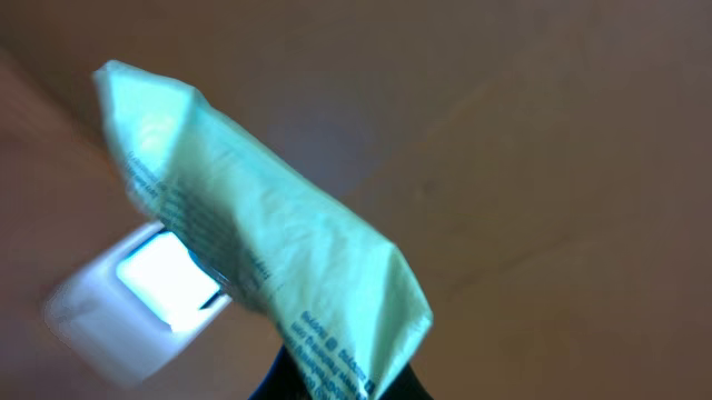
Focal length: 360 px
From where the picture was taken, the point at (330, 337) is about 2.7 inches away.
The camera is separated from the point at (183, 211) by 3.5 inches.
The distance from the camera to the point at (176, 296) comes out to 10.8 inches.
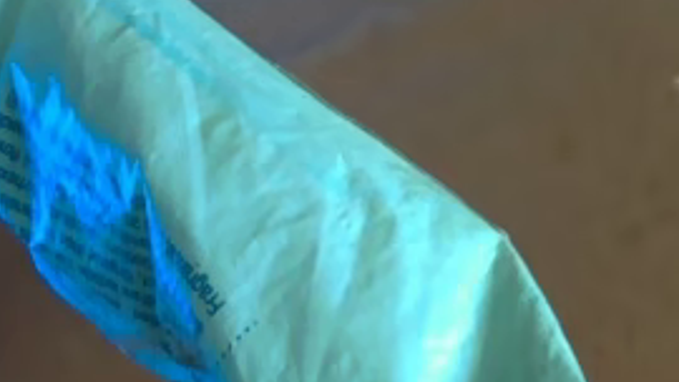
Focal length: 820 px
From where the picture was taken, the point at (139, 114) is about 3.3 inches away.
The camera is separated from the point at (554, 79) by 7.4 inches.
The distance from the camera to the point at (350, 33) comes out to 7.6 inches.
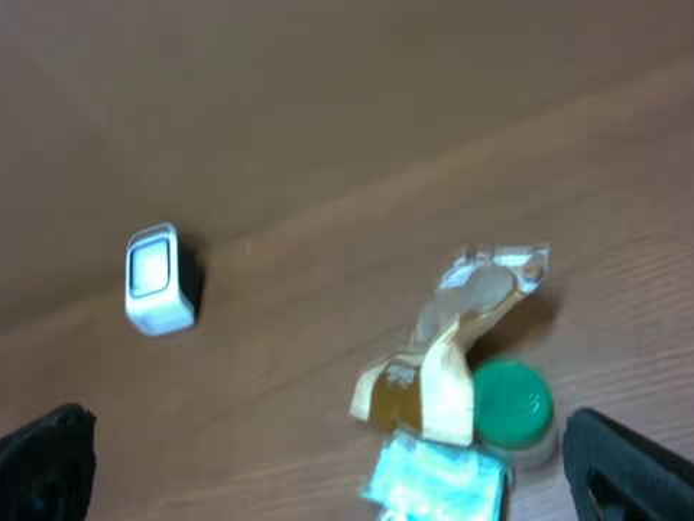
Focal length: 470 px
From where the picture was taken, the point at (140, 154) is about 25.2 inches away.
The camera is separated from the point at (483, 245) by 22.2 inches.
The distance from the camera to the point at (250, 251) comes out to 28.4 inches.
